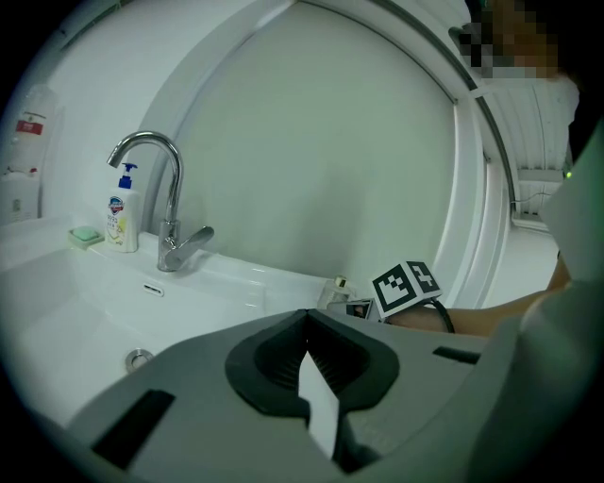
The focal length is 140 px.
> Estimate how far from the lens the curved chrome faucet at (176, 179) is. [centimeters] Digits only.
21.0
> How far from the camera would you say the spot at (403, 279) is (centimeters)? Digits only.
16.6
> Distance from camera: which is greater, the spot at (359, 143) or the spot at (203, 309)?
spot at (359, 143)
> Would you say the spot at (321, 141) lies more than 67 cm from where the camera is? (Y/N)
N
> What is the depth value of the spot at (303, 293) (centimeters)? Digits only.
37.7
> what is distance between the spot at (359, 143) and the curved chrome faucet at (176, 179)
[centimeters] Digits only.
64.2
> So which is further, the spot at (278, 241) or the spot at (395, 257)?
spot at (395, 257)
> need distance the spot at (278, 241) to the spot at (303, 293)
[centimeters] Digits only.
20.9
